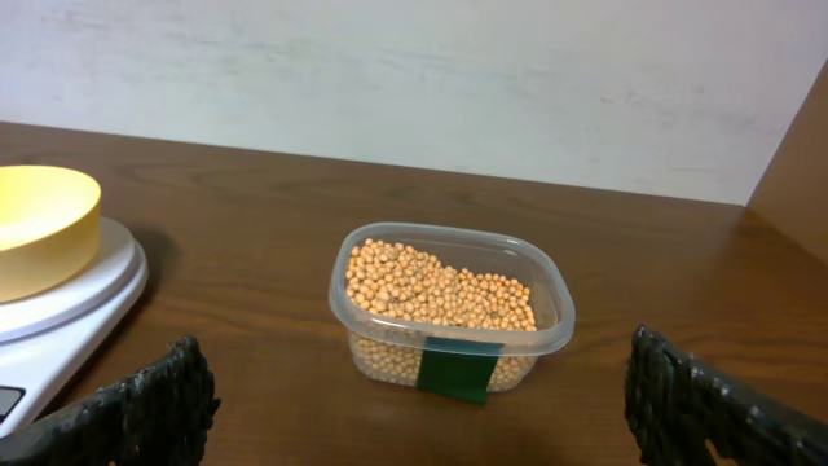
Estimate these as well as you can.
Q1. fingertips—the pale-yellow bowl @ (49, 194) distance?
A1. ~355 mm

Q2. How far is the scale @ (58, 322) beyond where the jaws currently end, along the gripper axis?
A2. ~146 mm

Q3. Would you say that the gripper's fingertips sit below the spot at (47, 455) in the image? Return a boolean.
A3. false

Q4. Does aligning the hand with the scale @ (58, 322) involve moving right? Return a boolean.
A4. false

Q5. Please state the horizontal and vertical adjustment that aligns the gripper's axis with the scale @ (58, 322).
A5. left by 227 mm and down by 94 mm

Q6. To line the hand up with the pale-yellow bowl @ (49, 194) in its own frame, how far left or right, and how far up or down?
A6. left by 274 mm and down by 35 mm

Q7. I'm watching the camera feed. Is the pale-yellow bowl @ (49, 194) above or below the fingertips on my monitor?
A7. above

